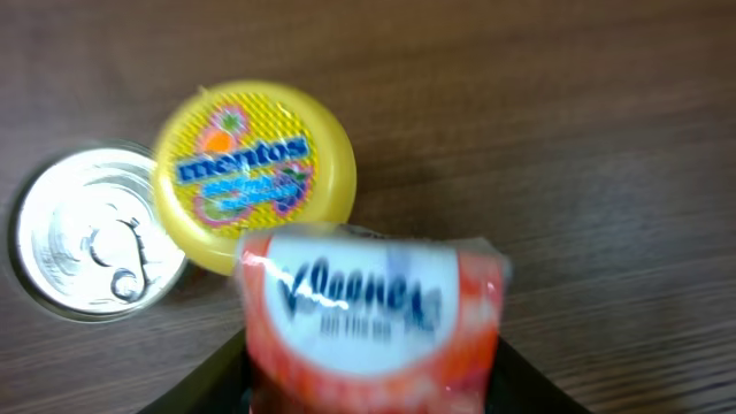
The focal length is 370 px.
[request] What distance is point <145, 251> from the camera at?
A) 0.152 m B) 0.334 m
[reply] A
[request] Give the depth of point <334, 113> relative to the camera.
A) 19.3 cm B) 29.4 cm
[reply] A
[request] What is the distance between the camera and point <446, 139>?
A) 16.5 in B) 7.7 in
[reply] B
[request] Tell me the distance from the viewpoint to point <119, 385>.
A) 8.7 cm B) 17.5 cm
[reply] B
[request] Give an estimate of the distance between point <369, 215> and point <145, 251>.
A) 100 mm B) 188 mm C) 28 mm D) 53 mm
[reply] A
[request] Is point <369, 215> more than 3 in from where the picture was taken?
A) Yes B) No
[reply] A
